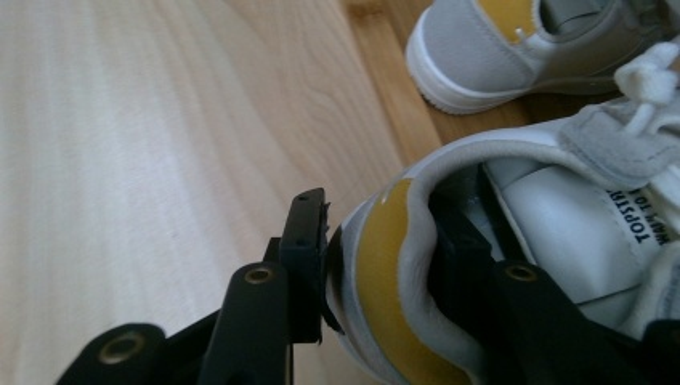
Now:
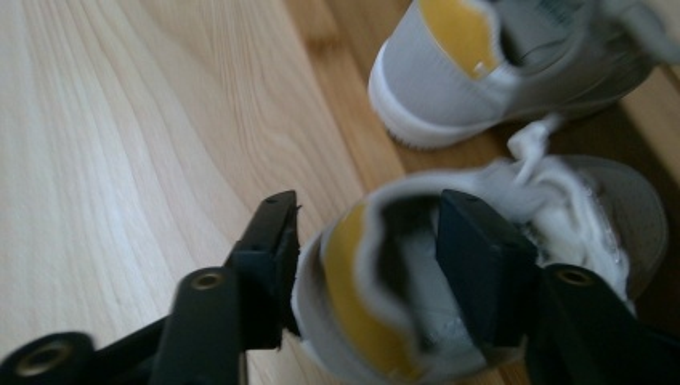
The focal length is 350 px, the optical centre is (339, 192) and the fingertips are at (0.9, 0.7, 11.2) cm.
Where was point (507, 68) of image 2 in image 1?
[543, 34]
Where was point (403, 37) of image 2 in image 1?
[446, 3]
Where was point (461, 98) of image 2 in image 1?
[497, 63]
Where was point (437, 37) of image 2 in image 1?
[480, 1]
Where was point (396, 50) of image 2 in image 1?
[438, 16]
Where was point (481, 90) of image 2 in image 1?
[517, 55]
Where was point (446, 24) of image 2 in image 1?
out of view
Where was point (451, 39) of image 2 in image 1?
[494, 3]
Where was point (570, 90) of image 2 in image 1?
[599, 61]
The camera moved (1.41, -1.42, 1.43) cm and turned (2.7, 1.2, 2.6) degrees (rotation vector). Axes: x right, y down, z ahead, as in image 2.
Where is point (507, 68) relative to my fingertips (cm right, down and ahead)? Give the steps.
In image 1: (543, 34)
Lens distortion: small
Without the rotation = (543, 34) rotated by (-2.7, -1.2, -2.6) degrees = (523, 47)
Disparity in y = 47 - 68 = -21 px
Pixels from centre = 47 - 192 = -145 px
Depth = (focal length * move down - pixels from centre * move ahead) / disparity = (350 * (-1.42) - (-145) * 1.43) / (-21) = (-497 - (-207.35)) / (-21) = -289.65 / (-21) = 13.8 cm
Right of the camera = (x - centre x) * depth / focal length = (507 - 339) * 13.8 / 350 = 6.6 cm
Down from the camera = (y - centre y) * depth / focal length = (68 - 192) * 13.8 / 350 = -4.9 cm
From the fingertips = (right, down, depth) - fingertips = (6.6, -4.9, 13.8) - (0.9, 0.7, 11.2) = (5.7, -5.6, 2.6) cm
Would the fingertips close on that exact spot? no
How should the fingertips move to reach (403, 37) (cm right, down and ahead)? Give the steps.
In image 1: (446, 3)
Lens distortion: small
Without the rotation = (446, 3) rotated by (-2.7, -1.2, -2.6) degrees = (428, 20)
Disparity in x = 428 - 403 = 25 px
Pixels from centre = 428 - 339 = 89 px
Depth = (focal length * move right - pixels from centre * move ahead) / disparity = (350 * 1.41 - 89 * 1.43) / 25 = (493.5 - 127.27) / 25 = 366.23 / 25 = 14.6 cm
Right of the camera = (x - centre x) * depth / focal length = (403 - 339) * 14.6 / 350 = 2.7 cm
Down from the camera = (y - centre y) * depth / focal length = (37 - 192) * 14.6 / 350 = -6.5 cm
From the fingertips = (right, down, depth) - fingertips = (2.7, -6.5, 14.6) - (0.9, 0.7, 11.2) = (1.8, -7.2, 3.4) cm
Would the fingertips close on that exact spot? no
